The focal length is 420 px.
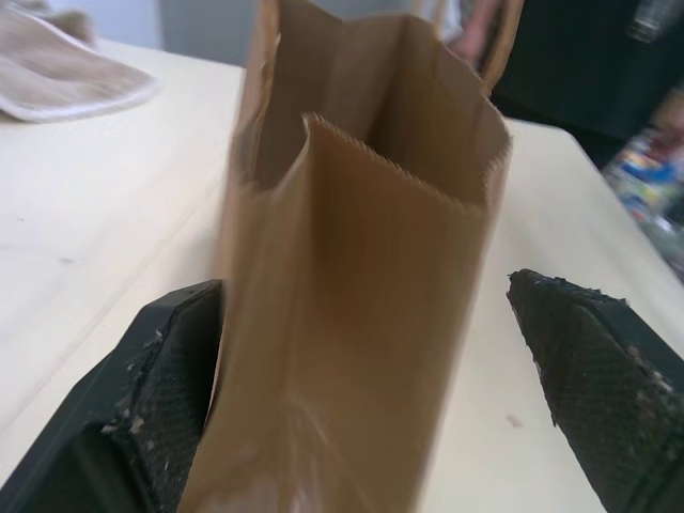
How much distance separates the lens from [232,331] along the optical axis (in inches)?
3.20

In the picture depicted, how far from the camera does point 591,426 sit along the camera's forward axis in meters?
0.07

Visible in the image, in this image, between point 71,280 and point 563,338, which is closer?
point 563,338

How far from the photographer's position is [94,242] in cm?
27.5

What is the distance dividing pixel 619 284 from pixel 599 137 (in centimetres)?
71.6

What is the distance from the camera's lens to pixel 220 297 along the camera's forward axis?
83mm

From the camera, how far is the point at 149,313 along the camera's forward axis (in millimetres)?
73

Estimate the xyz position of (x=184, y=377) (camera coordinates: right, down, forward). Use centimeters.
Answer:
(-2.7, 2.0, 7.1)

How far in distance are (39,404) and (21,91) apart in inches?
13.12

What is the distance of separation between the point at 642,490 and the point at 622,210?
45.2 centimetres

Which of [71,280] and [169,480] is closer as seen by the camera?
[169,480]

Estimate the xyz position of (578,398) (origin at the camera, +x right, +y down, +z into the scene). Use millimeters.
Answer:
(42, 25, 74)

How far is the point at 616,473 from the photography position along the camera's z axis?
66 mm

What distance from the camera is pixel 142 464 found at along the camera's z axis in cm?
6.0

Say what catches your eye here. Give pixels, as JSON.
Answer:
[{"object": "bag wall", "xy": [353, 322]}]

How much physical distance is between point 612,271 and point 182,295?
36.3cm

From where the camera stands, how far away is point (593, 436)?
7.1 centimetres

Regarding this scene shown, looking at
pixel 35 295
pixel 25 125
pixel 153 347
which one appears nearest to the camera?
pixel 153 347
